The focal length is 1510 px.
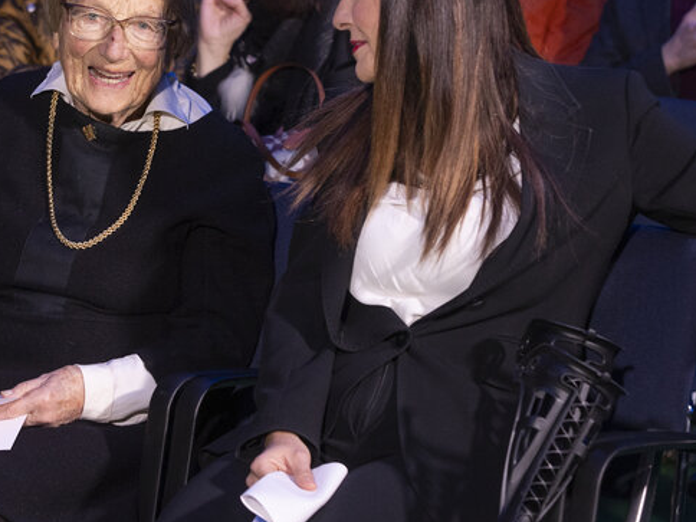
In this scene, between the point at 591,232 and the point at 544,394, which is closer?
the point at 544,394

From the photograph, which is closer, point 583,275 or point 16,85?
point 583,275

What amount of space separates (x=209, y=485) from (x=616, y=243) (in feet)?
2.74

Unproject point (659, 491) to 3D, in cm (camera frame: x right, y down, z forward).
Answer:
(100, 74, 485)

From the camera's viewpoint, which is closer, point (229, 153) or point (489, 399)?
point (489, 399)

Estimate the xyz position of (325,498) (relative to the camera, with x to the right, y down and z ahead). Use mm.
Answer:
(-35, 377, 2403)

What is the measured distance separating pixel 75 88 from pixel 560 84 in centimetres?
107

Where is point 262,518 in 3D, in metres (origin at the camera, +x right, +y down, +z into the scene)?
(-0.13, 0.39, 2.31)

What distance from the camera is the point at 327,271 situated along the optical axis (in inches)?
106

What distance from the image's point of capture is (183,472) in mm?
2766

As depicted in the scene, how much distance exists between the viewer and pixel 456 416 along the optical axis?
2540 mm

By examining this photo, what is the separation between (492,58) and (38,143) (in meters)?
1.07

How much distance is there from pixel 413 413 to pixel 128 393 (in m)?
0.64

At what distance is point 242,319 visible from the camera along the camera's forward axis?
3059mm

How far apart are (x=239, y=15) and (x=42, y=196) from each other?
1.44m

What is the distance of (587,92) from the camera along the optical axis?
2.73 metres

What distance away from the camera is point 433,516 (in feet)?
8.10

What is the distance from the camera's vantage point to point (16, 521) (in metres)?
2.68

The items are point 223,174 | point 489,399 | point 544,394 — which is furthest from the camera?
point 223,174

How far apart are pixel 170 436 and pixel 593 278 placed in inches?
32.4

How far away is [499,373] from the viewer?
2.57m

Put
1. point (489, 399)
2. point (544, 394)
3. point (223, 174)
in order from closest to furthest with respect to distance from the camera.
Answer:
point (544, 394), point (489, 399), point (223, 174)

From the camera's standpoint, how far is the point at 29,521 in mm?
2693
